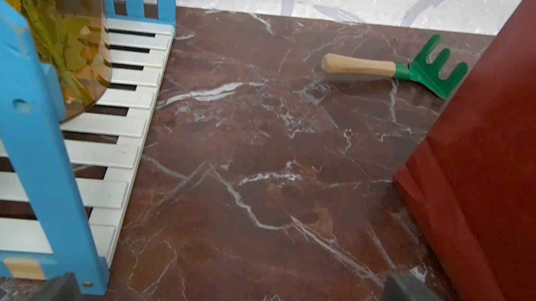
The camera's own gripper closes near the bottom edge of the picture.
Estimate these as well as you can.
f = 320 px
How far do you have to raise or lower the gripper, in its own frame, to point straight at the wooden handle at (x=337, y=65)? Go 3.3 cm down.
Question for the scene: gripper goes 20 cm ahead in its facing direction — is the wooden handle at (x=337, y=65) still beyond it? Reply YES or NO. YES
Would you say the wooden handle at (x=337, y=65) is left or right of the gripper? The answer is right.
